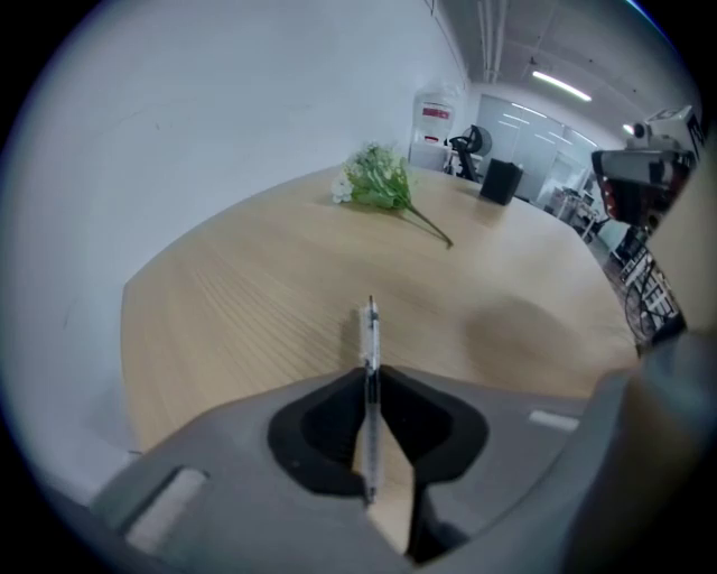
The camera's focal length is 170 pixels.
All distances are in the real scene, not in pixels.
Question: Please determine how far apart pixel (279, 237) and pixel (383, 129) are. Roughly is fine.
Answer: Taking depth into account, pixel (279, 237) and pixel (383, 129) are 983 mm apart.

Question: Taking pixel (262, 204) as the closer one, how much farther is pixel (383, 129)? Roughly is fine.
Answer: From the camera, pixel (383, 129) is more distant than pixel (262, 204) by 412 mm.

Question: What depth does the camera see pixel (517, 242) at? Roughly is fine.
Answer: From the look of it, pixel (517, 242) is 264 mm from the camera.

Question: What is the true 3D distance from pixel (484, 360) to pixel (512, 340)? Roughly is fine.
Answer: Between pixel (484, 360) and pixel (512, 340), the distance is 47 mm.

Question: So how far is pixel (262, 204) from pixel (517, 242)? Roughly is fine.
Answer: In the real scene, pixel (262, 204) and pixel (517, 242) are separated by 562 mm, point to point.

Question: Which one is farther, camera-wise: pixel (260, 242) or pixel (484, 360)?
Answer: In terms of distance to the camera, between pixel (260, 242) and pixel (484, 360) the larger belongs to pixel (260, 242).

Question: Which is closer to the camera if you compare pixel (279, 237) and pixel (512, 340)?
Answer: From the camera's viewpoint, the closer of pixel (279, 237) and pixel (512, 340) is pixel (512, 340).

